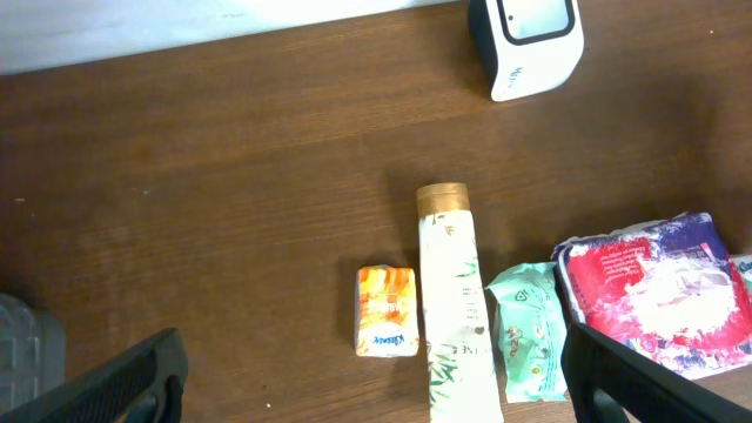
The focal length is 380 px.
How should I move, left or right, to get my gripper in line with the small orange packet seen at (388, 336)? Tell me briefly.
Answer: Going by the photo, right.
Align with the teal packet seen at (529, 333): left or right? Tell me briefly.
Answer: Right, no doubt.
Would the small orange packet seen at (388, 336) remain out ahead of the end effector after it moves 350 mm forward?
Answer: No
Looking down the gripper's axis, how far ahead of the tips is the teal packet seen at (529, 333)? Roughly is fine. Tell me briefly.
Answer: Estimated 168 mm.
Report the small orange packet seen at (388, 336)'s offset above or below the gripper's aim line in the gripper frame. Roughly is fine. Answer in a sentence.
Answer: Go 172 mm down.
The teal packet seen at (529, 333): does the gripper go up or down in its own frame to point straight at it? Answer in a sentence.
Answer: Move down.
